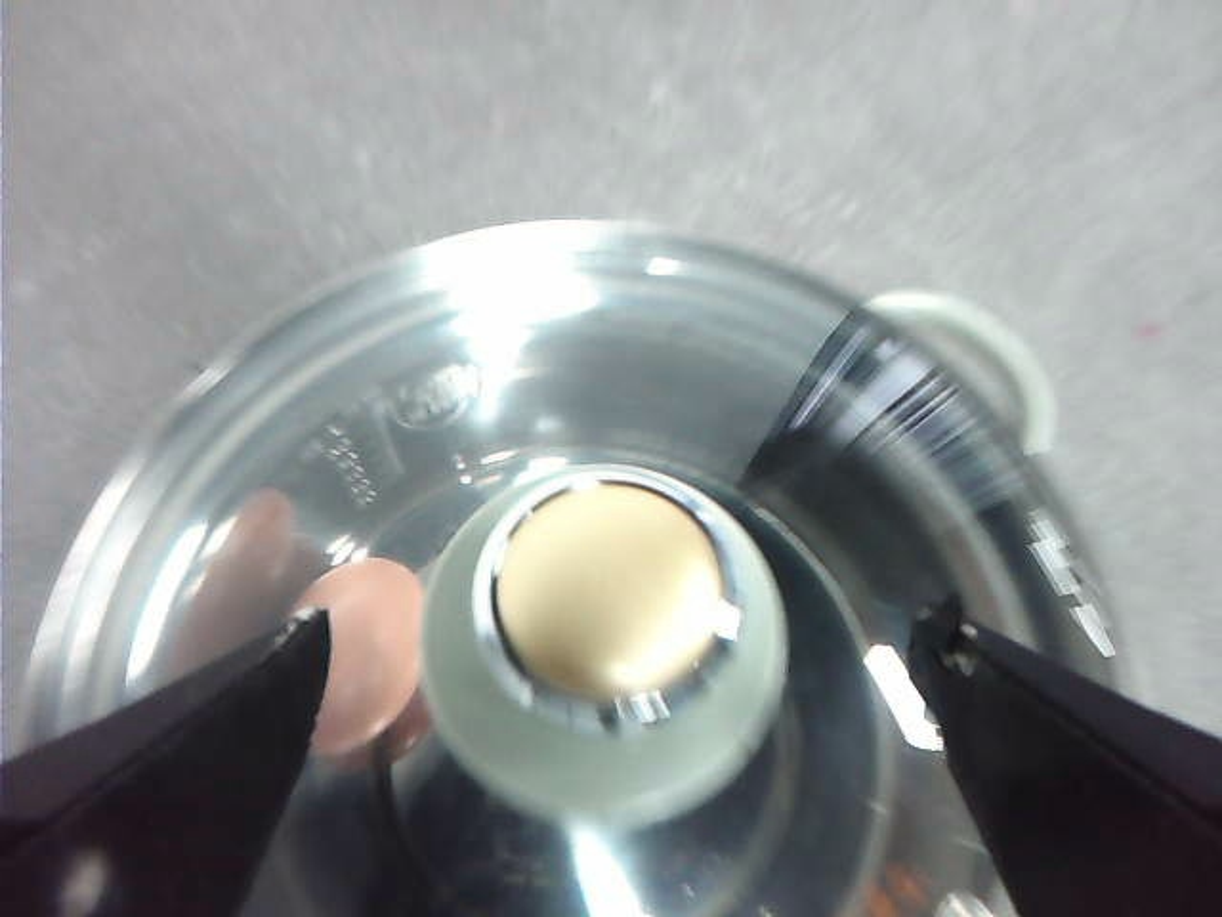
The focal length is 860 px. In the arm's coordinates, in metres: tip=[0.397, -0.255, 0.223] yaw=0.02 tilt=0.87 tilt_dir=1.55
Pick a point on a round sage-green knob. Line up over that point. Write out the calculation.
Round sage-green knob: pixel (604, 648)
Spot straight below the gripper: (620, 673)
Offset right in the picture ≈ -0.003 m
Offset up in the picture ≈ 0.004 m
Picture right, in the arm's axes = (cos(yaw), sin(yaw)) = (cos(0.02), sin(0.02)) = (1.000, 0.020)
Picture up, in the arm's axes = (-sin(yaw), cos(yaw)) = (-0.020, 1.000)
Move = offset right · picture right + offset up · picture up = -0.003 · (1.000, 0.020) + 0.004 · (-0.020, 1.000) = (-0.003, 0.004) m
Target = tip + move = (0.397, -0.255) + (-0.003, 0.004) = (0.394, -0.251) m
Distance to move = √((-0.003)² + 0.004²) = 0.005 m
Already lined up (within 0.02 m)? 0.005 < 0.02, so yes
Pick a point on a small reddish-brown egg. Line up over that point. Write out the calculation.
Small reddish-brown egg: pixel (373, 652)
Spot straight below the gripper: (620, 673)
Offset right in the picture ≈ -0.071 m
Offset up in the picture ≈ 0.036 m
Picture right, in the arm's axes = (cos(yaw), sin(yaw)) = (cos(0.02), sin(0.02)) = (1.000, 0.020)
Picture up, in the arm's axes = (-sin(yaw), cos(yaw)) = (-0.020, 1.000)
Move = offset right · picture right + offset up · picture up = -0.071 · (1.000, 0.020) + 0.036 · (-0.020, 1.000) = (-0.072, 0.035) m
Target = tip + move = (0.397, -0.255) + (-0.072, 0.035) = (0.325, -0.220) m
Distance to move = √((-0.072)² + 0.035²) = 0.080 m
Already lined up (within 0.02 m)? 0.080 ≥ 0.02, so no
